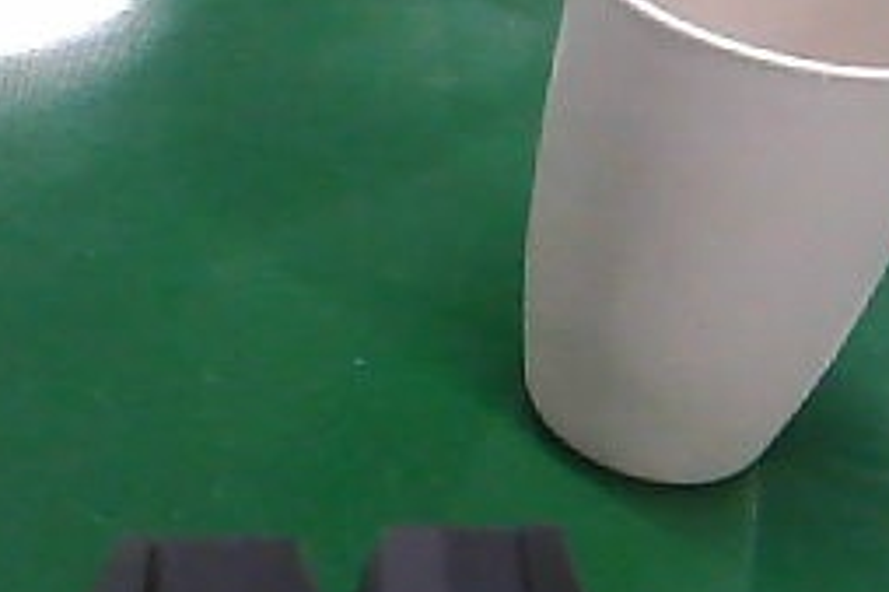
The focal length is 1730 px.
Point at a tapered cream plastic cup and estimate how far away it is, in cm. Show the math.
Position in the image: (761, 180)
Edges: (543, 110), (883, 267)
Span in the image = sqrt((883 - 543)^2 + (267 - 110)^2) = 374 px
True span ≈ 6.9 cm
Depth = focal length * true span / span in the image = 1730 * 6.9 / 374 = 31.9 cm
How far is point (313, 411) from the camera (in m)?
0.358
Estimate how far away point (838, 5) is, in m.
0.352
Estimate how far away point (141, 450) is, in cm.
33.8
